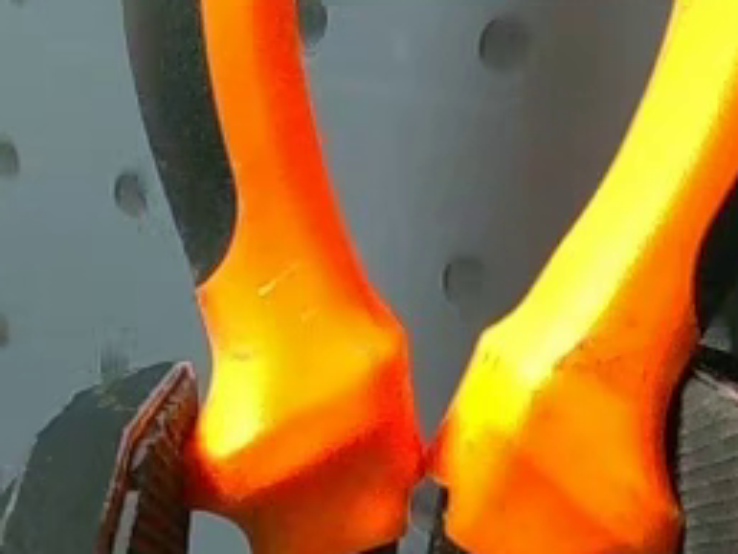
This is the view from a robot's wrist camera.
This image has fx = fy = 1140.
[request] Which would the camera see as farther away: the spot at pixel <693, 30> or the spot at pixel <44, 236>? Return JSON.
[reply] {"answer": "spot at pixel <44, 236>"}
[request] From this vantage point, how far off is the spot at pixel <320, 279> (centimeters)? Return JSON.
[reply] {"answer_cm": 8.3}
[request] Let me know whether the spot at pixel <696, 259> is farther from the camera than 3.9 centimeters. Return JSON.
[reply] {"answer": true}
[request] What's the distance from my viewpoint to the spot at pixel <682, 242> (centimeters)? Return JSON.
[reply] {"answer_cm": 8.5}
[request] Depth reading at the spot at pixel <213, 130> (centimeters)? Return JSON.
[reply] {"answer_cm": 8.0}
[request] What's the distance to the spot at pixel <607, 414> from the camera position (centimeters)? Return JSON.
[reply] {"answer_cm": 8.5}
